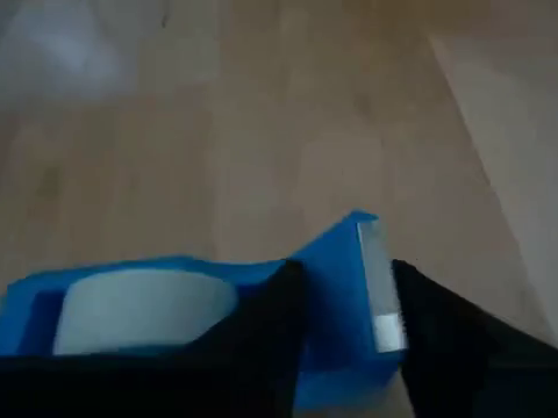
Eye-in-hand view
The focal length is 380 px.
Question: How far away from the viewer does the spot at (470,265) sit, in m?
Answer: Roughly 0.14 m.

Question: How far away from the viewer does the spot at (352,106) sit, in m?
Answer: Roughly 0.20 m.

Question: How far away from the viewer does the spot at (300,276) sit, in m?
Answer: Roughly 0.09 m.

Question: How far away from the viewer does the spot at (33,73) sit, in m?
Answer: Roughly 0.26 m.

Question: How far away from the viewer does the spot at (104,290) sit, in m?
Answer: Roughly 0.09 m.

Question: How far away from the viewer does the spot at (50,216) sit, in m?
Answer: Roughly 0.20 m.

